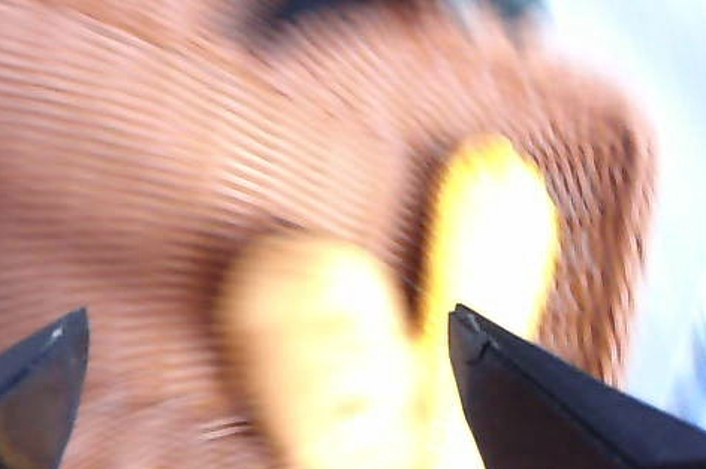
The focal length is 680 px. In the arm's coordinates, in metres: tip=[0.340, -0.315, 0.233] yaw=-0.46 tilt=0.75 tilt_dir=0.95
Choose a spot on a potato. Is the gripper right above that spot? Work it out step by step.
Potato: pixel (313, 333)
Where the gripper would land: (222, 391)
Error right in the image ~ 0.026 m
Error up in the image ~ 0.015 m
Image right, in the arm's axes = (cos(yaw), sin(yaw)) = (cos(-0.46), sin(-0.46)) = (0.896, -0.444)
Image up, in the arm's axes = (-sin(yaw), cos(yaw)) = (0.444, 0.896)
Move = error right * image right + error up * image up = 0.026 * (0.896, -0.444) + 0.015 * (0.444, 0.896) = (0.030, 0.002) m
Target = tip + move = (0.340, -0.315) + (0.030, 0.002) = (0.370, -0.313) m
Distance to move = sqrt(0.030**2 + 0.002**2) = 0.030 m
Lined up (within 0.02 m)? 0.030 >= 0.02, so no
